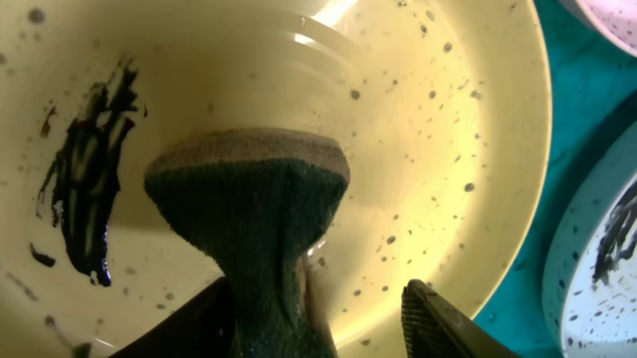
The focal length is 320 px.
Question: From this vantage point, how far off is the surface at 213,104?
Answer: 93 millimetres

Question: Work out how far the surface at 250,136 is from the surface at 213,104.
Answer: 14 millimetres

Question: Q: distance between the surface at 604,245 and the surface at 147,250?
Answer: 203 millimetres

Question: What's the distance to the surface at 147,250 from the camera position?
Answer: 105 millimetres

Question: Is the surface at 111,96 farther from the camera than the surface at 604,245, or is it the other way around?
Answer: the surface at 604,245

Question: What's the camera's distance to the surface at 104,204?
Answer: 96 millimetres

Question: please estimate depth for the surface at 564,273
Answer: 139 millimetres

